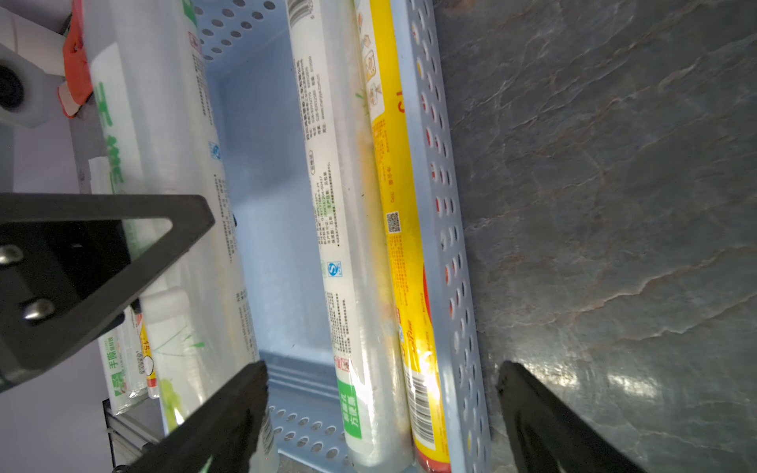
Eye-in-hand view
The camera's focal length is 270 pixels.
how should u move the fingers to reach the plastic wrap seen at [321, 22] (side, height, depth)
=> 1.4 inches to the left, then 4.7 inches up, then 4.8 inches forward
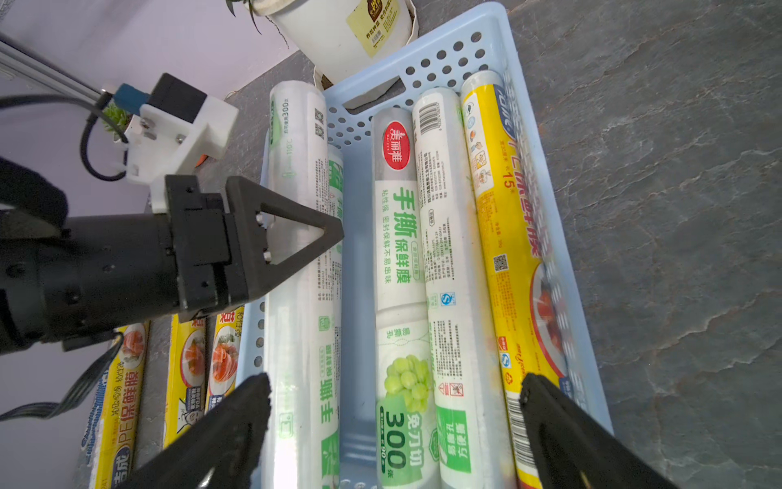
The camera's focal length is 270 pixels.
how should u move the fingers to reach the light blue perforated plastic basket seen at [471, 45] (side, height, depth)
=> 2.5 inches to the right, then 4.7 inches up, then 8.2 inches forward
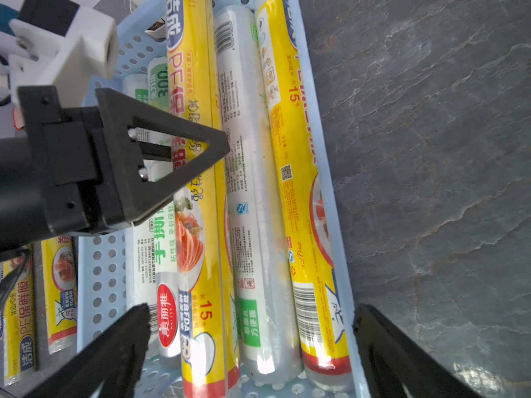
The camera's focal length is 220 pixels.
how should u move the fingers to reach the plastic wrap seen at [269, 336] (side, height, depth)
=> 0.5 inches to the right, then 2.8 inches down, then 1.6 inches forward
